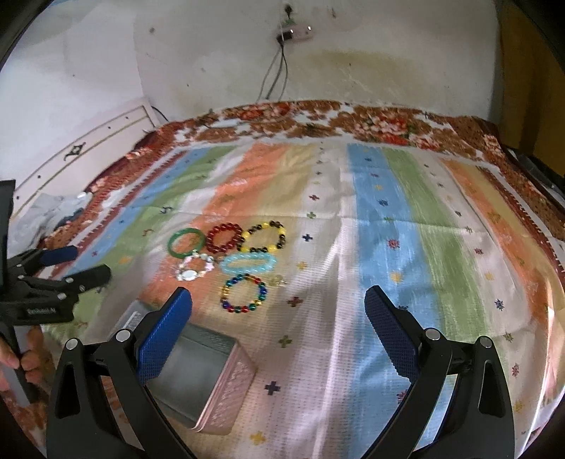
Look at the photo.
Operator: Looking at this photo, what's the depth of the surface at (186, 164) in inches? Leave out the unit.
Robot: 26.0
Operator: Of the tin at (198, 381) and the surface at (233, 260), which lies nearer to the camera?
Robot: tin at (198, 381)
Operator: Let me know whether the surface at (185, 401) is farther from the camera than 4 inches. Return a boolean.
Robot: true
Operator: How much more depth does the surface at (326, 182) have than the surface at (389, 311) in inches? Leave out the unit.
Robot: 15.0
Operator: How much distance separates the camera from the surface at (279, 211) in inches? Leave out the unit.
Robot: 15.8
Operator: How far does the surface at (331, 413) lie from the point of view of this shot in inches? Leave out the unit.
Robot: 5.8
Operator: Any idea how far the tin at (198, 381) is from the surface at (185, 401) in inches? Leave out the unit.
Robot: 1.2
